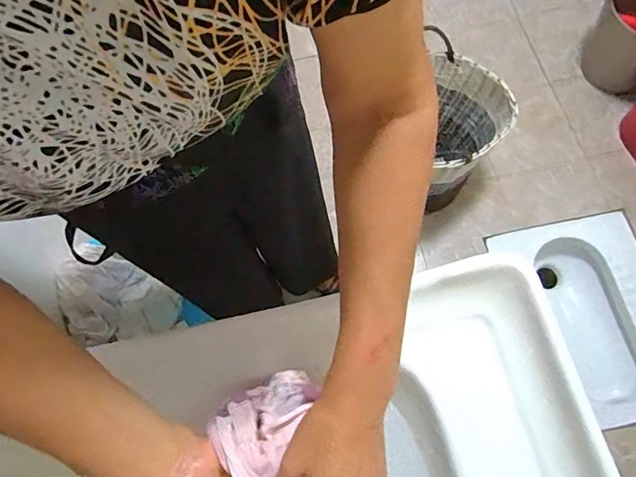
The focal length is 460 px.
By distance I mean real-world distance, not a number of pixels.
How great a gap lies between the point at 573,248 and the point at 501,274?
115.3 centimetres

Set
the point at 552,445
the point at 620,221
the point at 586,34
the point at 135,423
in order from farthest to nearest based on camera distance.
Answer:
the point at 586,34 → the point at 620,221 → the point at 552,445 → the point at 135,423

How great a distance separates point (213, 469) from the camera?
0.38 metres

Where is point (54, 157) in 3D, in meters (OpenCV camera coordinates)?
(-0.157, -0.049, 0.278)

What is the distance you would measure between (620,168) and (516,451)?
1.41m

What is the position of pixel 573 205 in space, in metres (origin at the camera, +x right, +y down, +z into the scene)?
(0.822, -0.109, 1.463)

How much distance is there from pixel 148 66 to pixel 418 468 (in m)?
0.50

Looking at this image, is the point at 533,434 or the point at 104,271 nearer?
the point at 533,434

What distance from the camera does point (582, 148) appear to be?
1.55 meters

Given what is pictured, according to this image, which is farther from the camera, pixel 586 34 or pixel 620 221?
pixel 586 34

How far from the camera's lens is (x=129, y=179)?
353 millimetres

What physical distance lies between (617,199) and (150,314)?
1.44 m

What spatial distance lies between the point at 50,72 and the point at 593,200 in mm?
1609

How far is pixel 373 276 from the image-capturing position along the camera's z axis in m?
0.34

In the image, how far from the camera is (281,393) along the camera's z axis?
43.5cm

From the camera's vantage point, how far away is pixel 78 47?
0.21 meters

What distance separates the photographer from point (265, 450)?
390 millimetres

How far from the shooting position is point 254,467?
0.38m

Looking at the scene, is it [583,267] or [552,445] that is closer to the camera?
[552,445]

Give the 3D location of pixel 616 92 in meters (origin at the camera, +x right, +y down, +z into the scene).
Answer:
(1.064, -0.522, 1.600)

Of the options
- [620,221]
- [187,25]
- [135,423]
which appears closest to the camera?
[187,25]

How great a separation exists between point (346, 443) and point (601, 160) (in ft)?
5.09

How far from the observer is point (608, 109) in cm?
155.0
